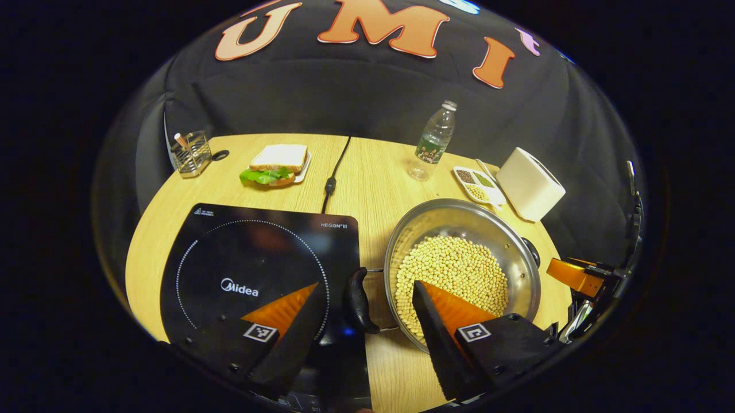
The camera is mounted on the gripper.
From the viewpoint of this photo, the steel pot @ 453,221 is 28.7 cm away.
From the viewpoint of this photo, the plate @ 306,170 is 38.0 cm away.
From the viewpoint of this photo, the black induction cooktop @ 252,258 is 16.6 cm away.
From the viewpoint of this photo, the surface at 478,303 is 20.9 cm away.
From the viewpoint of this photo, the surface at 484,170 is 58.3 cm away.
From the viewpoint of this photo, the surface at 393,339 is 16.8 cm away.
